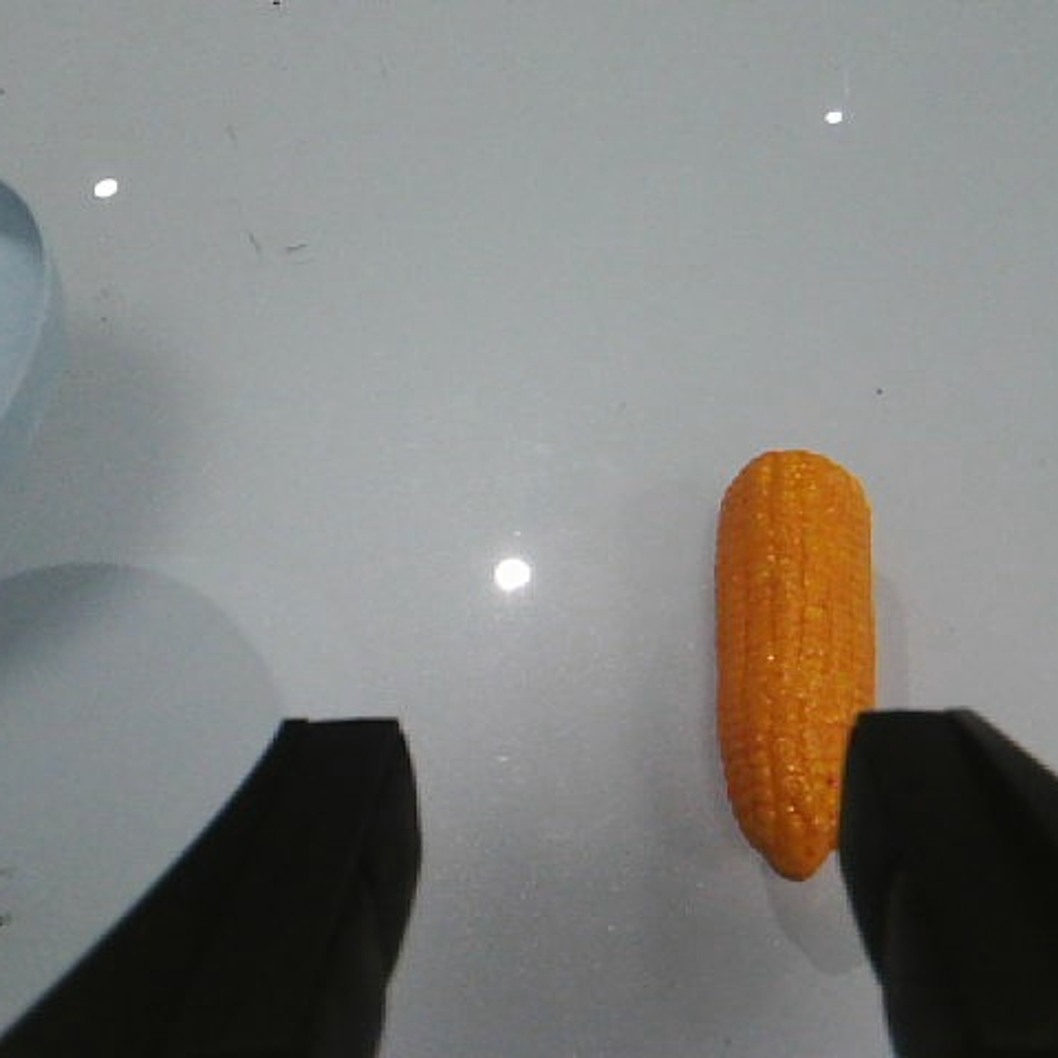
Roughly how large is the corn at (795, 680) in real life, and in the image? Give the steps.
True size ≈ 13.0 cm
Edges: (795, 452), (795, 878)
Size in the image = 878 − 452 = 426 px
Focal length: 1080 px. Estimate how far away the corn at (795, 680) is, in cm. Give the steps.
Depth = focal length × true size ÷ size in the image = 1080 × 13.0 ÷ 426 = 33.0 cm
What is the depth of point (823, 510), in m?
0.339
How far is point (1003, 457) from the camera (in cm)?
39.1
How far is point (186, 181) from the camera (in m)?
0.550
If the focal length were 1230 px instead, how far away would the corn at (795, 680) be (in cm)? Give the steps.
Depth = focal length × true size ÷ size in the image = 1230 × 13.0 ÷ 426 = 37.5 cm
